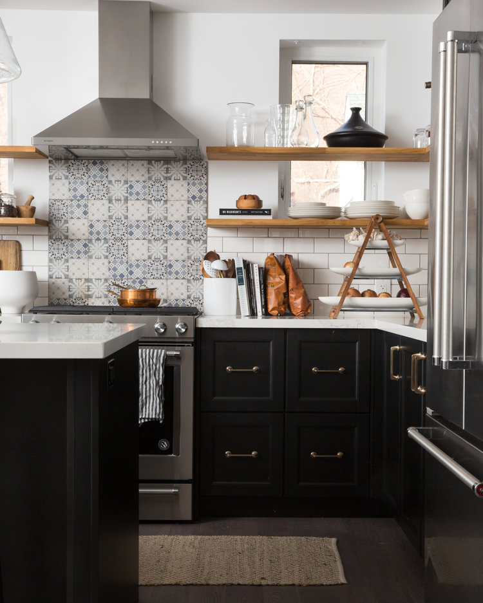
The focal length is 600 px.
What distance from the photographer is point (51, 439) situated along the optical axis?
59.0 inches

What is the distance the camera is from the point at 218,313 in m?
3.23

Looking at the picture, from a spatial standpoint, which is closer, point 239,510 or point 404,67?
point 239,510

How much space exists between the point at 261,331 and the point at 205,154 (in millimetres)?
1223

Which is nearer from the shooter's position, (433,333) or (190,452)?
(433,333)

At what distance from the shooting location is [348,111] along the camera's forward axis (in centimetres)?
366

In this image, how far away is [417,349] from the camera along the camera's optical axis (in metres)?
2.26

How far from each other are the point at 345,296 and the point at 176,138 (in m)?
1.19

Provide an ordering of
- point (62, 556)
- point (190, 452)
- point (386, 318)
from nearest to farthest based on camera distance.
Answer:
point (62, 556)
point (190, 452)
point (386, 318)

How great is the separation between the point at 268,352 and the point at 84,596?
157 centimetres

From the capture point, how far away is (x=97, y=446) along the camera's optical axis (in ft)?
4.86

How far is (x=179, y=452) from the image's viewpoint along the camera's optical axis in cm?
286

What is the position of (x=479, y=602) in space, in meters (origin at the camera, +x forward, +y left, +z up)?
(1.27, -0.50, -0.64)

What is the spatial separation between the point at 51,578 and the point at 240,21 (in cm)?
313

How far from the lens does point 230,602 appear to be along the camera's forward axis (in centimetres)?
213

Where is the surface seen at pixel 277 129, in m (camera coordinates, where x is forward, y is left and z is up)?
(3.38, -0.20, 0.97)

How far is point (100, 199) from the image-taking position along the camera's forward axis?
3.55 metres

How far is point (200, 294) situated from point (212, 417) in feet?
2.98

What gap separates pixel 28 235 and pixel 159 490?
1.70 m

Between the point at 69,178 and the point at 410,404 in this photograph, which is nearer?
the point at 410,404

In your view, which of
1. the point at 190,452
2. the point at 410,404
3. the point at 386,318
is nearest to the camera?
the point at 410,404

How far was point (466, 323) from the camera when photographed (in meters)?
1.30

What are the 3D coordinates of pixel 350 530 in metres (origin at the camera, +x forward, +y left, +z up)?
(2.76, -0.50, -1.06)
